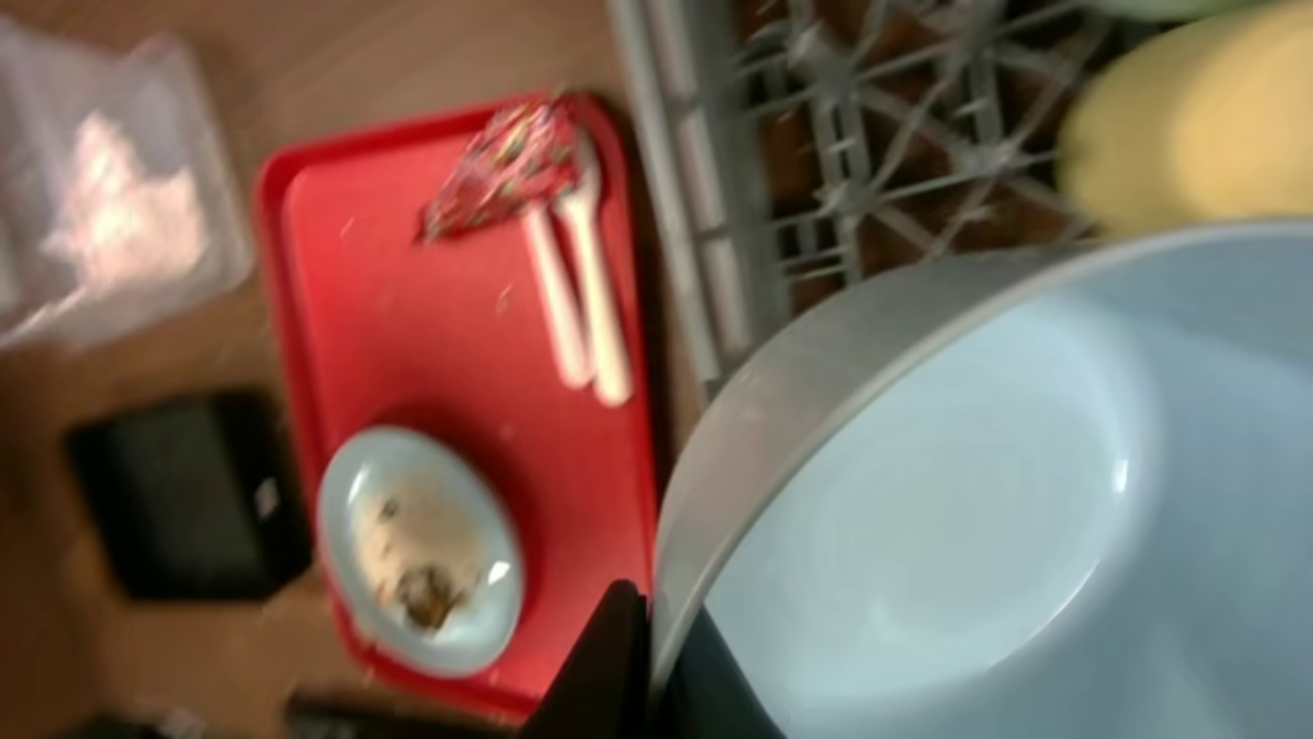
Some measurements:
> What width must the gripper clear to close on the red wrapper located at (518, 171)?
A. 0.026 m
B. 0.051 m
B
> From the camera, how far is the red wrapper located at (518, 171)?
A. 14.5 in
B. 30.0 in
A
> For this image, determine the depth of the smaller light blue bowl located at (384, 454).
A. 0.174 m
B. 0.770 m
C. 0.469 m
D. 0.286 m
C
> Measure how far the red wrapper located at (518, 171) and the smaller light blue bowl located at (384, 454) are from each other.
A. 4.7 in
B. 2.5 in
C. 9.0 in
C
